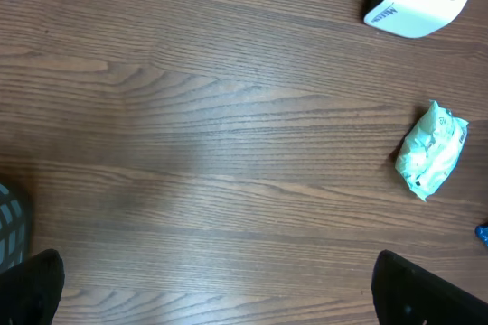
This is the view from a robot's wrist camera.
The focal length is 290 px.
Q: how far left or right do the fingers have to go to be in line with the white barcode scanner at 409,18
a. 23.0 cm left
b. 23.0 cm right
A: b.
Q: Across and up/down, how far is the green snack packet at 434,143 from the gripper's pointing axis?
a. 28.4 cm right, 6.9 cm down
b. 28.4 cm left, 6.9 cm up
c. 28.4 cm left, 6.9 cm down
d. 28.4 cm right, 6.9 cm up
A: a.
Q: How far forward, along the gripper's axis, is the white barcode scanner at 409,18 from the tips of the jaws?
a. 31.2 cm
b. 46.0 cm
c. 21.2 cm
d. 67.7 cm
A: a.
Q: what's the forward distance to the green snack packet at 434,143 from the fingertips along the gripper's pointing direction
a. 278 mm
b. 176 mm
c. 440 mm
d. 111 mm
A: a.
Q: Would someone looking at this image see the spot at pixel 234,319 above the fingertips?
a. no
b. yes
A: a.
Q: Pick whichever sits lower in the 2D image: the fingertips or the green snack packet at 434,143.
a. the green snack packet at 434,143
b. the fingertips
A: b.
